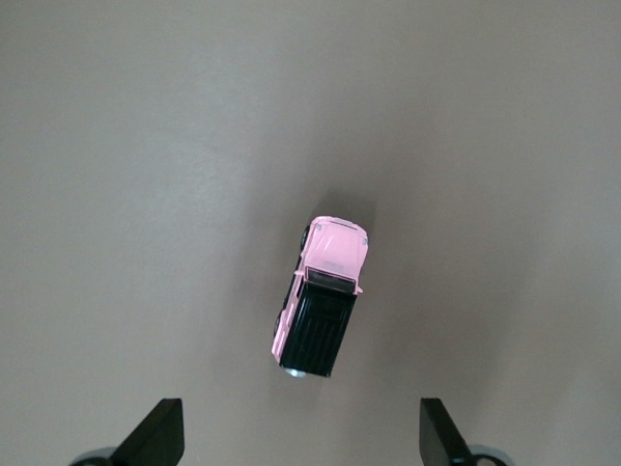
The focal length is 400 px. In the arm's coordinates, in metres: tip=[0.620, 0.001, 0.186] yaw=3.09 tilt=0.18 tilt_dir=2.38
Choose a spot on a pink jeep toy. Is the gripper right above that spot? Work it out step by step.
Pink jeep toy: at (311, 322)
Where the gripper would land: (285, 280)
Gap right in the image ≈ 0.017 m
Gap up in the image ≈ -0.020 m
Image right, in the arm's axes = (cos(yaw), sin(yaw)) = (cos(3.09), sin(3.09)) = (-0.999, 0.052)
Image up, in the arm's axes = (-sin(yaw), cos(yaw)) = (-0.052, -0.999)
Move = gap right × image right + gap up × image up = 0.017 × (-0.999, 0.052) + (-0.020) × (-0.052, -0.999) = (-0.016, 0.021) m
Target = tip + move = (0.620, 0.001) + (-0.016, 0.021) = (0.604, 0.022) m
Length of the move = √((-0.016)² + 0.021²) = 0.026 m
Lined up (within 0.02 m)? 0.026 ≥ 0.02, so no
